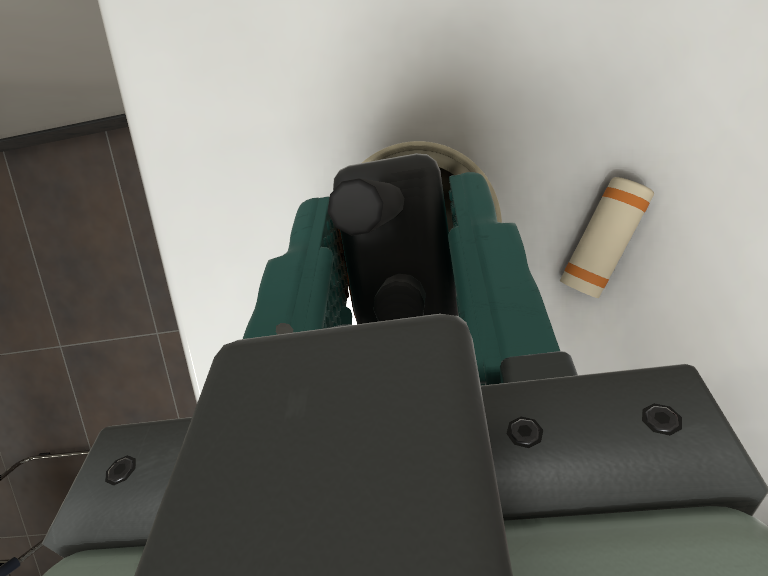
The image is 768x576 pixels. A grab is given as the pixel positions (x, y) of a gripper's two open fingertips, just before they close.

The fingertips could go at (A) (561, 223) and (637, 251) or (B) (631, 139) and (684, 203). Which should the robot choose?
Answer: A

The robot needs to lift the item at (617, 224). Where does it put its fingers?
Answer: [[565, 222], [634, 251]]

